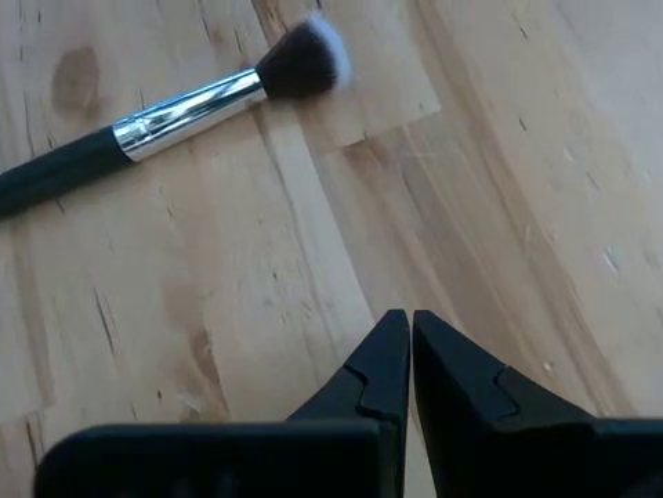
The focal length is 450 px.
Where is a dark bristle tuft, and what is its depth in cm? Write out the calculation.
Position in the image: (304, 64)
Endpoints: (288, 32), (316, 94)
Size in the image = √((316 - 288)² + (94 - 32)²) = 68 px
Actual size ≈ 2.0 cm
Distance = focal length · actual size / size in the image = 450 · 2.0 / 68 = 13.2 cm
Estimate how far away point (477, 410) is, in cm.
6.2
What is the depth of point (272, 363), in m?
0.118
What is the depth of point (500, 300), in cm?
11.9
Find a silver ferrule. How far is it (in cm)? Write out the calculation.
Position in the image: (169, 122)
Endpoints: (120, 144), (260, 82)
Size in the image = √((260 - 120)² + (144 - 82)²) = 153 px
Actual size ≈ 4.5 cm
Distance = focal length · actual size / size in the image = 450 · 4.5 / 153 = 13.2 cm
